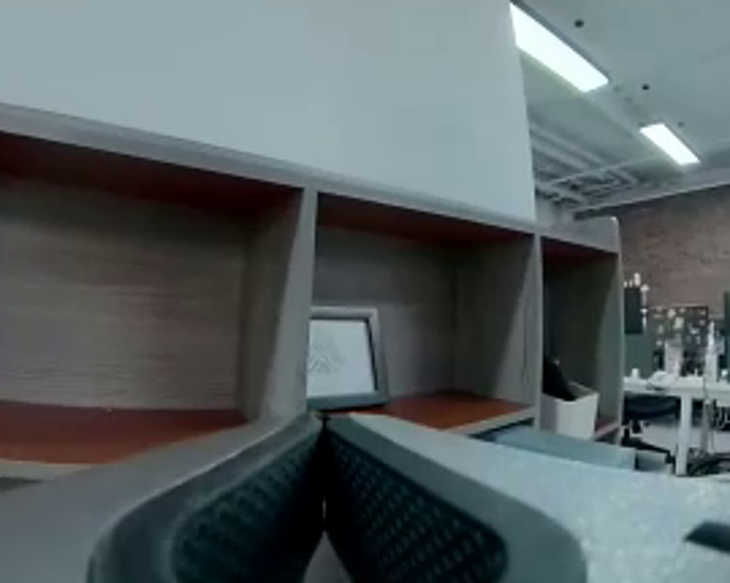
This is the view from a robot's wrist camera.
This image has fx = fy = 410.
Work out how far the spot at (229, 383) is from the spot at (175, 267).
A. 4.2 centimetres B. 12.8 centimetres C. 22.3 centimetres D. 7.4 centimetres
B.
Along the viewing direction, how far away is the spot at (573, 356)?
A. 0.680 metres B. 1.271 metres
A.
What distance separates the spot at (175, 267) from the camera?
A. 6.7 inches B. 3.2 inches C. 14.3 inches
C.
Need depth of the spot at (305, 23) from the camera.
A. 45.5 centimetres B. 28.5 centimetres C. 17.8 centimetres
A.
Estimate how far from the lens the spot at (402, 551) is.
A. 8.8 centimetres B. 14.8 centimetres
A.
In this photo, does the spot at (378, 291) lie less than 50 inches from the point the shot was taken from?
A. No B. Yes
B.
